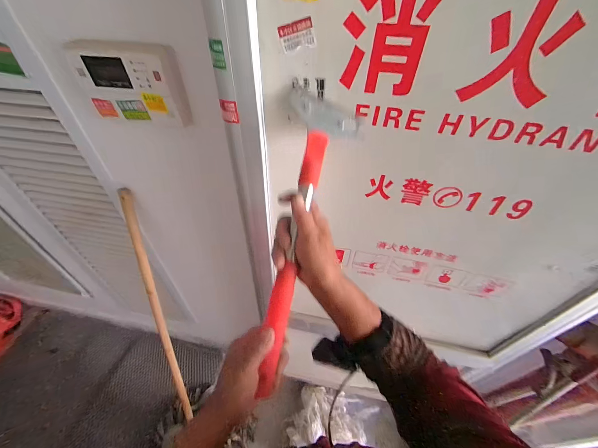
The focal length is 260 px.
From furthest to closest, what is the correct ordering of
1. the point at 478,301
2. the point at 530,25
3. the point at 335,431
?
1. the point at 335,431
2. the point at 478,301
3. the point at 530,25

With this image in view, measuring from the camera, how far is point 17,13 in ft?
1.40

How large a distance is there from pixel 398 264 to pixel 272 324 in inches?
12.98

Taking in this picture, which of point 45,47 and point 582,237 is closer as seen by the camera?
point 582,237

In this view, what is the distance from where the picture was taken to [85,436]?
1260 millimetres

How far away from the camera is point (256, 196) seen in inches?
17.71

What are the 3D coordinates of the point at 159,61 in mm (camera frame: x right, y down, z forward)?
(-220, -256, 404)

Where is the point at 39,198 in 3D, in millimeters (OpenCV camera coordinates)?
(-814, -80, 805)

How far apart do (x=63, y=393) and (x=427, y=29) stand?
2056 millimetres

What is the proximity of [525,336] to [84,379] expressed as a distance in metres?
1.94

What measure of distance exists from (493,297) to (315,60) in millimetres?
645

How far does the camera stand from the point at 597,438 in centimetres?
100.3

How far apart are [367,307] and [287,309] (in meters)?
0.10

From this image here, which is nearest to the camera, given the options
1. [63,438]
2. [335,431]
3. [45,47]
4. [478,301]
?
[45,47]

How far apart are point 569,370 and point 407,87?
0.89 metres

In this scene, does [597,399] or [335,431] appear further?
[335,431]

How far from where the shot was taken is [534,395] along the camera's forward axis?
2.310 ft

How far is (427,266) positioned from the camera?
0.52 m

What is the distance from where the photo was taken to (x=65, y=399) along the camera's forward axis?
1.33m

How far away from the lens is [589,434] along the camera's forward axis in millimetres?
1026

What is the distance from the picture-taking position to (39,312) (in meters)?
1.64

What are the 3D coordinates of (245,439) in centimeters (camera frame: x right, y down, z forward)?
(-24.3, 98.0, 116.8)

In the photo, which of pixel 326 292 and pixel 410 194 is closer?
pixel 326 292
